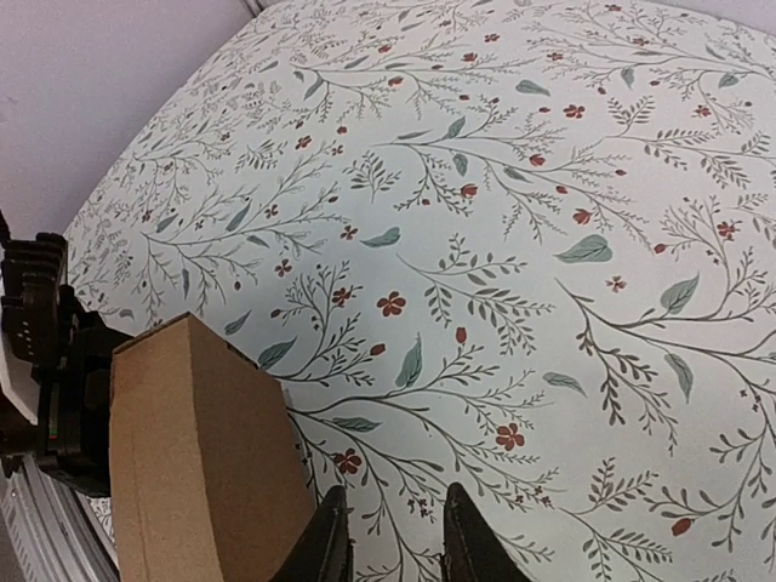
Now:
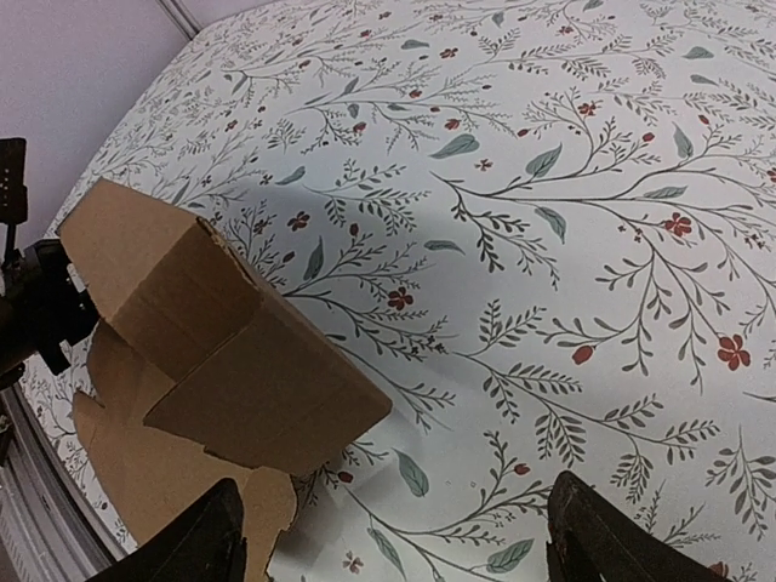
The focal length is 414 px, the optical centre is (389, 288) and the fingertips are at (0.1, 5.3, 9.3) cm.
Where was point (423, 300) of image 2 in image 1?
[536, 443]
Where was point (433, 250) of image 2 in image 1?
[552, 385]
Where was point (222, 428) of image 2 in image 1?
out of view
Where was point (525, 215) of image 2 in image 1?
[654, 360]
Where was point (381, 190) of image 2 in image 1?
[496, 290]
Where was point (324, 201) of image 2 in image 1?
[424, 286]
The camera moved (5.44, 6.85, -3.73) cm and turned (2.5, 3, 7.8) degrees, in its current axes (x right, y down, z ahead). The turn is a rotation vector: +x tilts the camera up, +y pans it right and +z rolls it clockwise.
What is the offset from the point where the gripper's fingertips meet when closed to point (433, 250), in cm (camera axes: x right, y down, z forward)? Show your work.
In image 1: (552, 385)
Lens distortion: small
With the camera's turn undone = (552, 385) rotated by (-2.5, -3, -7.8) degrees = (542, 381)
Disparity in y = 381 - 250 = 131 px
Pixels from centre = 381 - 288 = 93 px
Depth = (focal length * move down - pixels from centre * move ahead) / disparity = (414 * 6.85 - 93 * (-3.73)) / 131 = (2835.9 - (-346.89)) / 131 = 3182.79 / 131 = 24.3 cm
Right of the camera = (x - centre x) * depth / focal length = (433 - 389) * 24.3 / 414 = 2.6 cm
Down from the camera = (y - centre y) * depth / focal length = (250 - 288) * 24.3 / 414 = -2.2 cm
Offset = (right, down, depth) - fingertips = (2.6, -2.2, 24.3) - (0.1, 5.3, 9.3) = (2.5, -7.5, 15.0) cm
Is that point where the fingertips would close? no
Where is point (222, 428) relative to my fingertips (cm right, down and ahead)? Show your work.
In image 1: out of view, so can't triangulate
Depth ≈ 11.6 cm
Right of the camera ≈ -5.2 cm
Down from the camera ≈ 4.3 cm
Offset = (right, down, depth) - fingertips = (-5.2, 4.3, 11.6) - (0.1, 5.3, 9.3) = (-5.3, -1.0, 2.3) cm
Is that point where the fingertips would close? no
